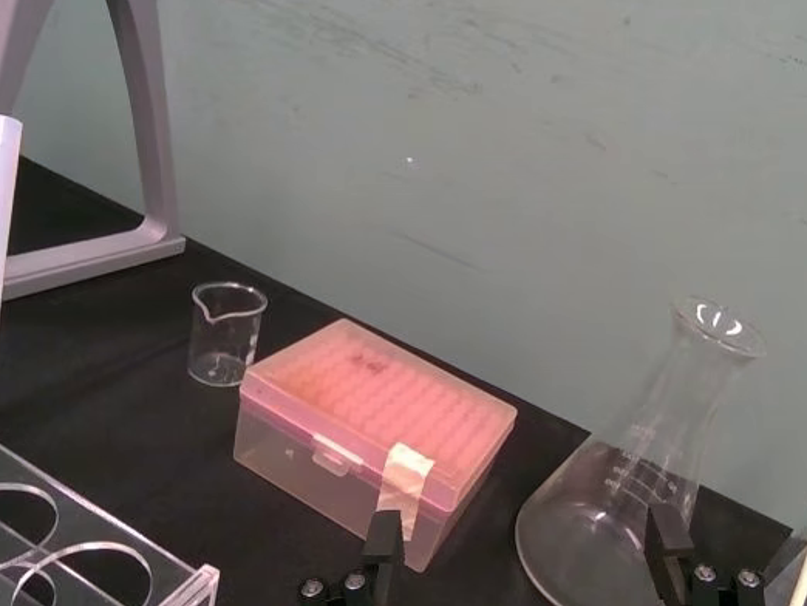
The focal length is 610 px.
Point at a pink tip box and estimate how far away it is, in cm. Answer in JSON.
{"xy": [339, 407], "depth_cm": 28.6}
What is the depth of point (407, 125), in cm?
67.2
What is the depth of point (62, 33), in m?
0.785
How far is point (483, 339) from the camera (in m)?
0.732
